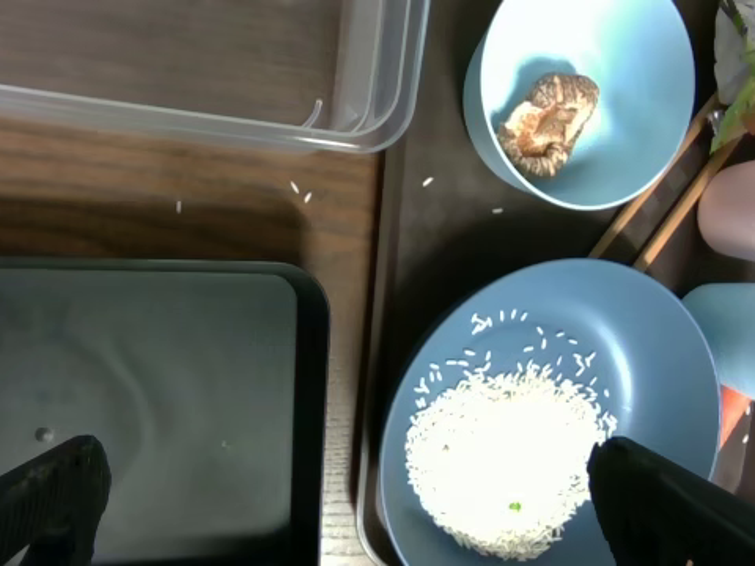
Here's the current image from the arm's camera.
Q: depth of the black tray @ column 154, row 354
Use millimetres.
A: 260 millimeters
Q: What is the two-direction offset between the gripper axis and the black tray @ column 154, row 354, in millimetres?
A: 100 millimeters left / 74 millimeters down
